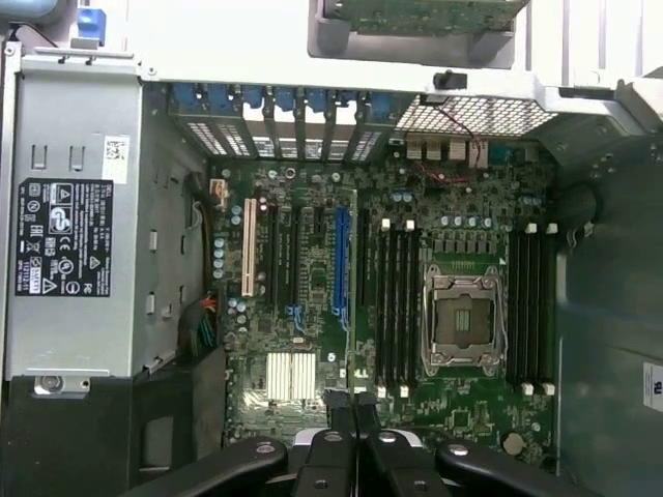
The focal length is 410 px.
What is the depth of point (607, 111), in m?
0.253
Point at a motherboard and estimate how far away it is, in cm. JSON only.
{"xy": [365, 276], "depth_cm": 37.4}
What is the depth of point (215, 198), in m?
0.327
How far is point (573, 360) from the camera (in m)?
0.358
